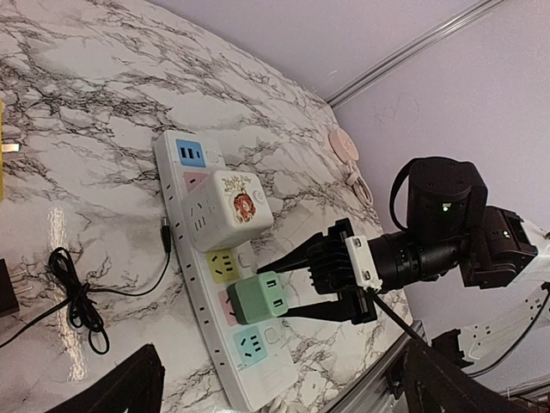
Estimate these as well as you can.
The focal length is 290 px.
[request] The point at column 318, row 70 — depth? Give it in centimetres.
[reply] 75.9 centimetres.
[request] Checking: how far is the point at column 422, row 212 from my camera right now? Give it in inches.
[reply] 9.0 inches.
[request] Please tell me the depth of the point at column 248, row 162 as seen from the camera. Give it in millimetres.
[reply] 432 millimetres.
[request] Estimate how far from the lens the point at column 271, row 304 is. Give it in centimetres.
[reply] 23.7 centimetres.
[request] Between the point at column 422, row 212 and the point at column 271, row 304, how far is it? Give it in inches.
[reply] 5.9 inches.
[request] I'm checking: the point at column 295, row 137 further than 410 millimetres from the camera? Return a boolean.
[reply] True
